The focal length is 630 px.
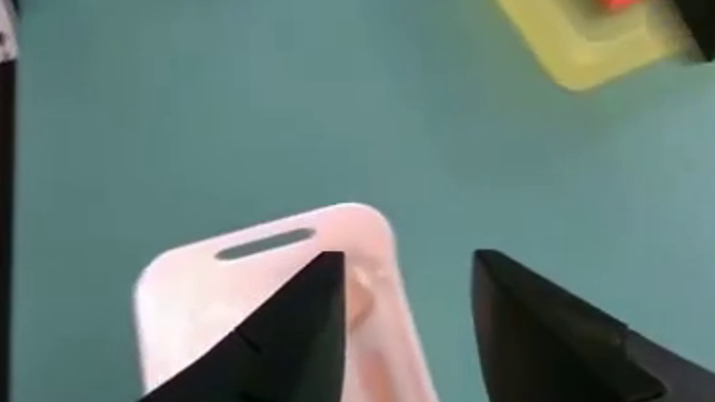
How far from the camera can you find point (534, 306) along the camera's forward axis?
0.083 m

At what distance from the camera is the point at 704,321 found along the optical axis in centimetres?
38.5

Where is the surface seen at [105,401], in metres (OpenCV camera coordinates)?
(-0.155, 0.123, 0.392)

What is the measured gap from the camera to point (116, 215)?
1.452 feet

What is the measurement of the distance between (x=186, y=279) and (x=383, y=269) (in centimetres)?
11.3

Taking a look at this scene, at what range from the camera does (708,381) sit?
64mm

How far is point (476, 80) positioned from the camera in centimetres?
46.8

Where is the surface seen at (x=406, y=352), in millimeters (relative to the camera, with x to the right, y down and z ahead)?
(28, 87, 364)

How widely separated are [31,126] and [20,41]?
0.286ft

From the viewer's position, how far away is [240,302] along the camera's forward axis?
0.398 meters

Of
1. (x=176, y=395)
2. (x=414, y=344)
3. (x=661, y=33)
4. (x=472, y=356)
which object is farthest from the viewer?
(x=661, y=33)

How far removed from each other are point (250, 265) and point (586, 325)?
30.4cm

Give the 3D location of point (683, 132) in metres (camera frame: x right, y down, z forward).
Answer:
(0.230, -0.048, 0.439)

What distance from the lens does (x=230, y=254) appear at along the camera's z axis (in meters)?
0.375

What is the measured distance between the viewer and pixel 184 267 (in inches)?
13.78

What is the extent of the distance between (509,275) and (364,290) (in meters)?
0.296

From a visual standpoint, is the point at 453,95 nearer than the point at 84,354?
No

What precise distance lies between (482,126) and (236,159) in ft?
0.584

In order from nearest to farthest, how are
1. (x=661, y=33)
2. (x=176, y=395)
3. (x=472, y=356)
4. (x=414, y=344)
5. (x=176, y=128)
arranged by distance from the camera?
(x=176, y=395)
(x=414, y=344)
(x=472, y=356)
(x=661, y=33)
(x=176, y=128)

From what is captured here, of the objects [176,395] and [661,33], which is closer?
[176,395]

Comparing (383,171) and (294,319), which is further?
(383,171)

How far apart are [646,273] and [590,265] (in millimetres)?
35

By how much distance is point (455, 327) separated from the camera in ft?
1.298
